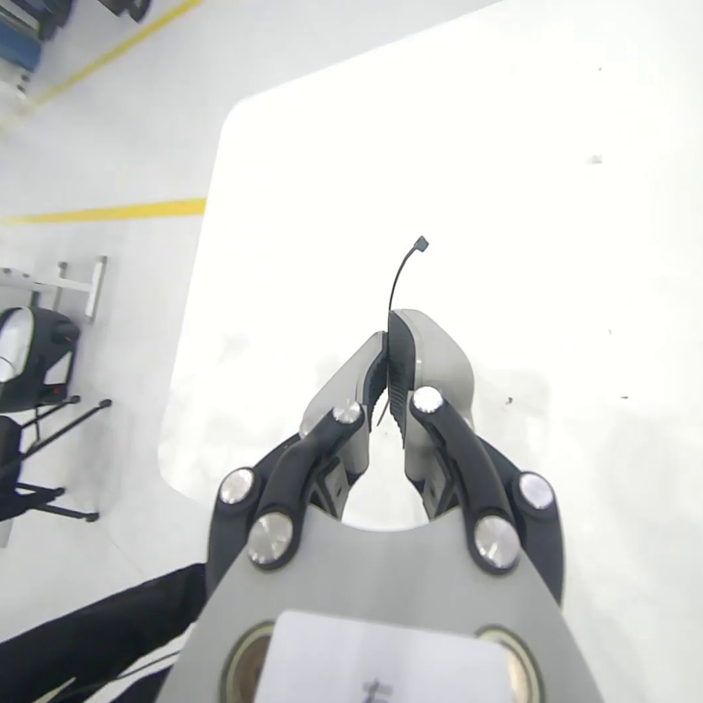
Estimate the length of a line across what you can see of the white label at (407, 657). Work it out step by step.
Physical size ≈ 3.6 cm
Opposite edges: (267, 657), (504, 657)
Size in pixels = 504 − 267 = 237 px
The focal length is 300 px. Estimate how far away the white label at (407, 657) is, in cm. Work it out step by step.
Distance from the camera = focal length × physical size ÷ size in pixels = 300 × 3.6 ÷ 237 = 4.6 cm
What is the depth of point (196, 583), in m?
0.836
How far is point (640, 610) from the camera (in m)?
0.191
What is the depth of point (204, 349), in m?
0.430
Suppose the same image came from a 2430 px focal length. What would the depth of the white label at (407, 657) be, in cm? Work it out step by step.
Distance from the camera = focal length × physical size ÷ size in pixels = 2430 × 3.6 ÷ 237 = 36.9 cm
